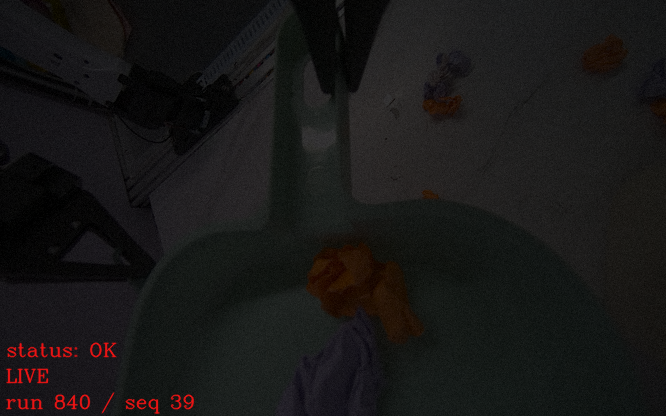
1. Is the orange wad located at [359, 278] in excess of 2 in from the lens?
Yes.
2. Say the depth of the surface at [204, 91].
19.0 in.
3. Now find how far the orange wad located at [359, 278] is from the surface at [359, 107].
13.4 in.
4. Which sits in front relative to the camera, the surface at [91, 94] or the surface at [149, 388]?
The surface at [149, 388].
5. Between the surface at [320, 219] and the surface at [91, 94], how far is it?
20.0 in.
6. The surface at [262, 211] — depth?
3.0 in.
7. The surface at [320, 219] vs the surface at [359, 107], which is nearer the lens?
The surface at [320, 219].
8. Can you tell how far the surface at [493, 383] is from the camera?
2.8 in.
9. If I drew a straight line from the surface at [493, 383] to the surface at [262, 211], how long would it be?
3.5 in.
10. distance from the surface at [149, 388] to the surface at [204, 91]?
21.1 in.
